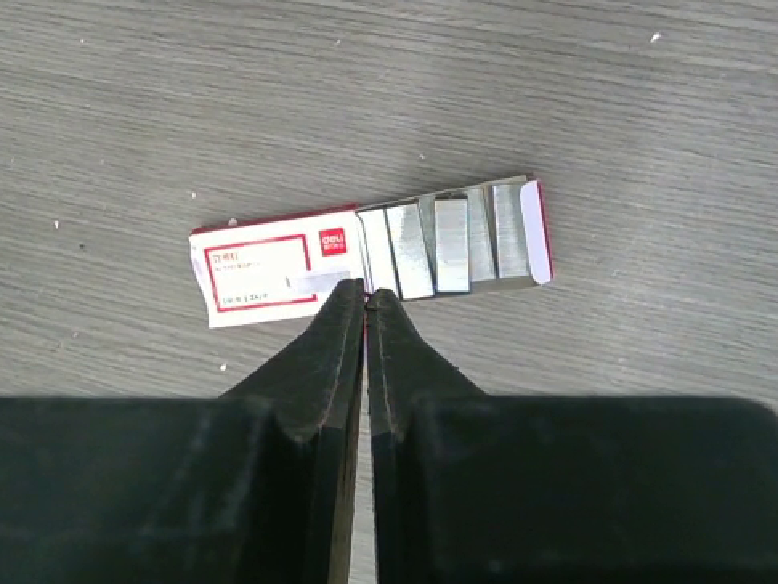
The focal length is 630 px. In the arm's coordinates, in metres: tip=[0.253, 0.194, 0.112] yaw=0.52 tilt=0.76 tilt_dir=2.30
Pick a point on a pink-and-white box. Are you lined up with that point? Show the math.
Pink-and-white box: pixel (273, 270)
Going straight down, the gripper lands at: (413, 241)
Offset right in the image ≈ -0.054 m
Offset up in the image ≈ -0.013 m
Image right, in the arm's axes = (cos(yaw), sin(yaw)) = (cos(0.52), sin(0.52)) = (0.868, 0.497)
Image up, in the arm's axes = (-sin(yaw), cos(yaw)) = (-0.497, 0.868)
Move = offset right * image right + offset up * image up = -0.054 * (0.868, 0.497) + (-0.013) * (-0.497, 0.868) = (-0.040, -0.038) m
Goal = tip + move = (0.253, 0.194) + (-0.040, -0.038) = (0.213, 0.156) m
Distance to move = sqrt((-0.040)^2 + (-0.038)^2) = 0.055 m
Lined up (within 0.02 m)? 0.055 >= 0.02, so no
